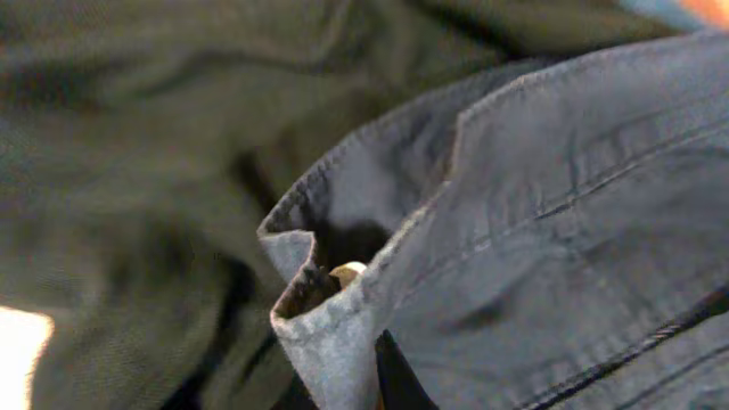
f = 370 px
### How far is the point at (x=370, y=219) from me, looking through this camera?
4.9 in

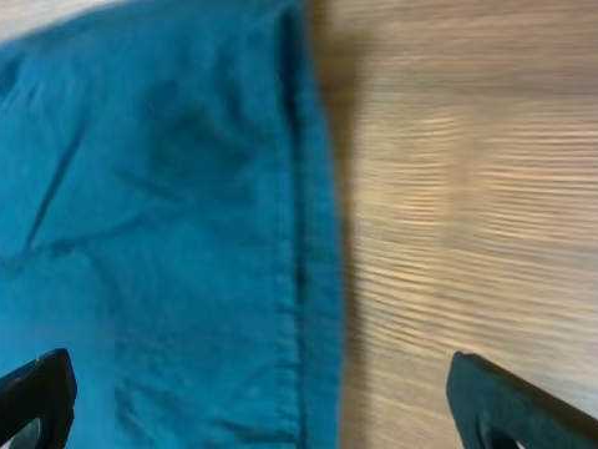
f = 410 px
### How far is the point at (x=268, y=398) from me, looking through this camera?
7.7 in

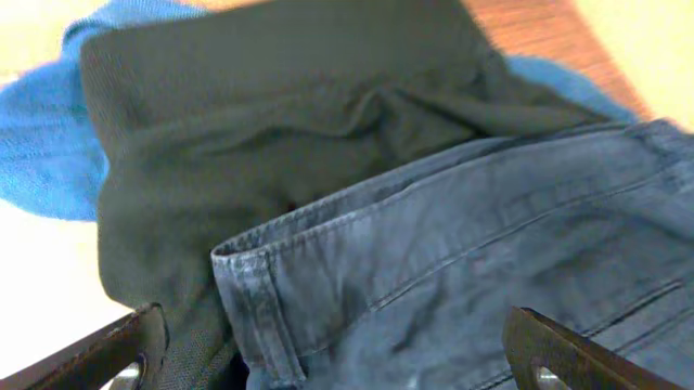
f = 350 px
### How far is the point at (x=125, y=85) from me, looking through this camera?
5.6 in

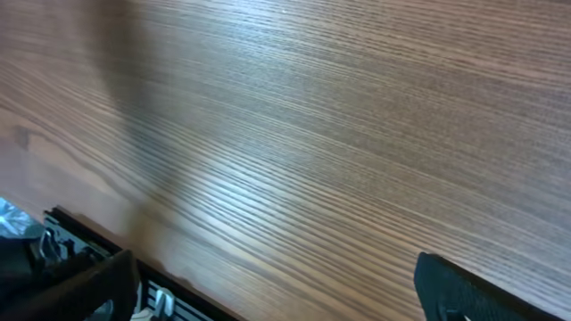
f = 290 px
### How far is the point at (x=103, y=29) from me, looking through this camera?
14.0 in

